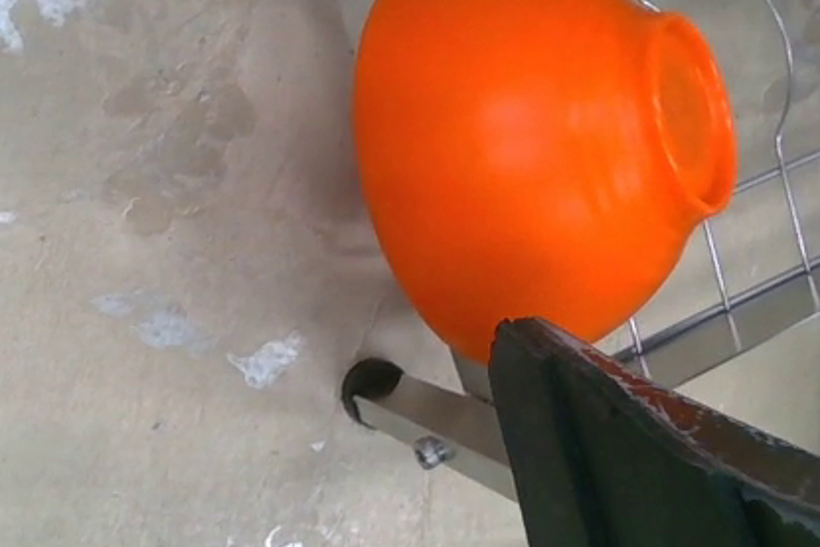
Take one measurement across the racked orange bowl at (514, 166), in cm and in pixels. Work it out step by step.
Real size ≈ 8.8 cm
Opposite edges: (360, 180), (728, 104)
Apparent size = √((728 - 360)² + (180 - 104)²) = 376 px
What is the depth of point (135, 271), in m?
0.269
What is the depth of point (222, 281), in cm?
27.8
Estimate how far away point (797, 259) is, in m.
0.357
